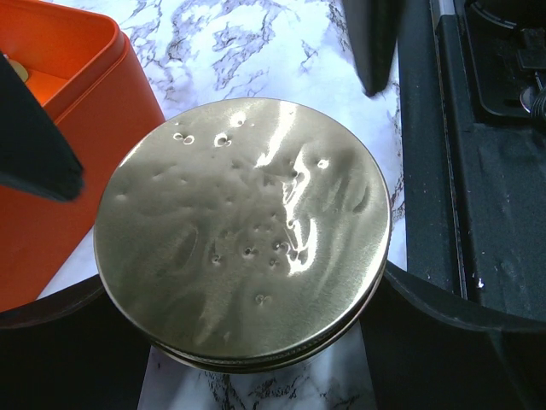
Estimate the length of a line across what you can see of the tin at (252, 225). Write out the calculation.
Real span ≈ 7.8 cm
Edges: (150, 338), (343, 126)
Span in the image = sqrt((343 - 150)^2 + (338 - 126)^2) = 287 px
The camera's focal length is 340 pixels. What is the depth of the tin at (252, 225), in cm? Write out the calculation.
Depth = focal length * real span / span in the image = 340 * 7.8 / 287 = 9.2 cm
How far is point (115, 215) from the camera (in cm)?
9.0
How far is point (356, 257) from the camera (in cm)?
8.2
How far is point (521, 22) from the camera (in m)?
0.21
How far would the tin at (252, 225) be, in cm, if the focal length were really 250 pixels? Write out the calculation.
Depth = focal length * real span / span in the image = 250 * 7.8 / 287 = 6.8 cm
